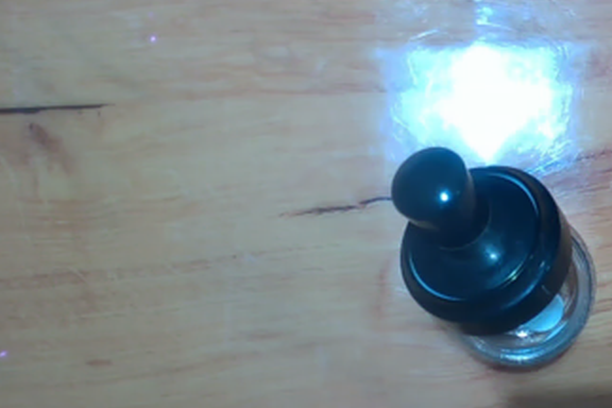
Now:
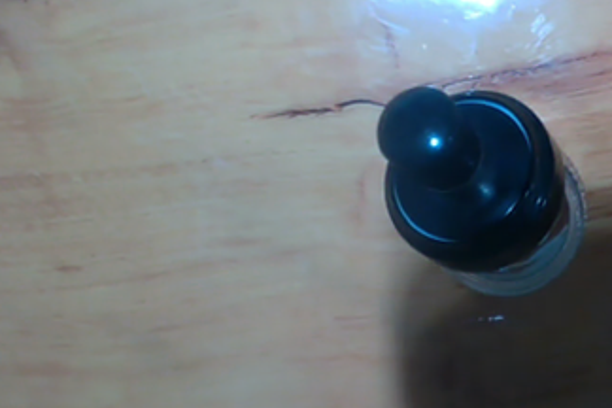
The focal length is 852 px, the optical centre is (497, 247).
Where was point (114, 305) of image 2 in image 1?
[139, 399]
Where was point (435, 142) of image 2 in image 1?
[445, 196]
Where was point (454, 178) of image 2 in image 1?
[463, 236]
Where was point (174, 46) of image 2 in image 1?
[213, 151]
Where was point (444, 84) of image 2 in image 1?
hidden
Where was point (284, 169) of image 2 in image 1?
[309, 263]
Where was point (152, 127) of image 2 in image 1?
[187, 225]
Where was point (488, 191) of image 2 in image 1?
[495, 255]
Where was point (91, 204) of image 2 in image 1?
[125, 300]
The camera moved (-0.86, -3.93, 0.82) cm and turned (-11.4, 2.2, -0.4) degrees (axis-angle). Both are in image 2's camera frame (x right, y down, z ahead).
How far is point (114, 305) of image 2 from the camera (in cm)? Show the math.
Match in image 1: (139, 399)
Lens distortion: small
With the camera's turn undone = (139, 399) rotated by (11.4, -2.2, 0.4) degrees = (105, 226)
Parallax in y = 226 - 305 = -79 px
Pixels from centre = 226 - 247 = -21 px
Depth = (focal length · move down - pixels from centre · move ahead) / parallax = (852 · (-3.93) - (-21) · 0.82) / (-79) = (-3348.36 - (-17.22)) / (-79) = -3331.14 / (-79) = 42.2 cm
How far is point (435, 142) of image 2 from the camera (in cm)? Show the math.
Match in image 1: (445, 196)
Lens distortion: small
With the camera's turn undone = (445, 196) rotated by (11.4, -2.2, 0.4) degrees = (411, 21)
Parallax in y = 21 - 142 = -121 px
Pixels from centre = 21 - 247 = -226 px
Depth = (focal length · move down - pixels from centre · move ahead) / parallax = (852 · (-3.93) - (-226) · 0.82) / (-121) = (-3348.36 - (-185.32)) / (-121) = -3163.04 / (-121) = 26.1 cm
